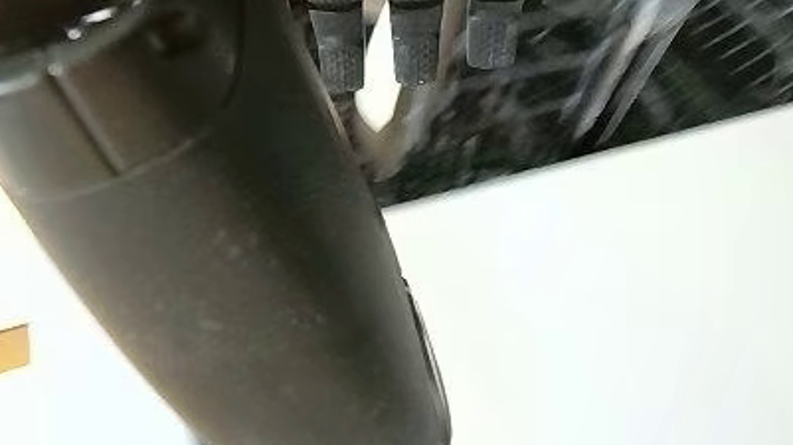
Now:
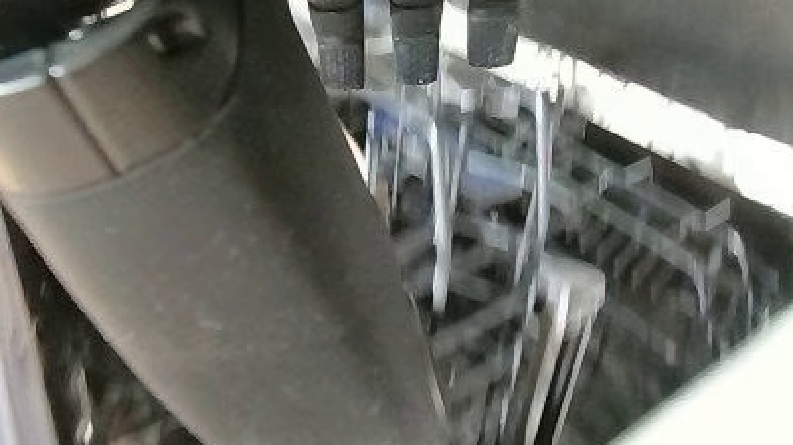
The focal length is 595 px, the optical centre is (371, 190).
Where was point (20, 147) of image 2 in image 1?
on the gripper
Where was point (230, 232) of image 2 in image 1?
on the gripper
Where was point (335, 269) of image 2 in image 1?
on the gripper
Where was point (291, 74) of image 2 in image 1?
on the gripper
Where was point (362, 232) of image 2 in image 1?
on the gripper
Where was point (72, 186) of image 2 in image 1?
on the gripper
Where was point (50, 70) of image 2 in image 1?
on the gripper
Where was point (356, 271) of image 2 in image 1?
on the gripper
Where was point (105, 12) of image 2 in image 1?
on the gripper
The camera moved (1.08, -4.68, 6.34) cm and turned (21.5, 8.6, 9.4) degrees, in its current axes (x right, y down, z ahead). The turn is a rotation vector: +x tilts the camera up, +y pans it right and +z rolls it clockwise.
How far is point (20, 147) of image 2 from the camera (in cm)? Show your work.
Same point in image 1: it moves with the camera, so can't triangulate
Depth by eye ~ 5.3 cm
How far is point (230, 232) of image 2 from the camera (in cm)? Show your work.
Same point in image 1: it moves with the camera, so can't triangulate
Depth by eye ~ 6.1 cm
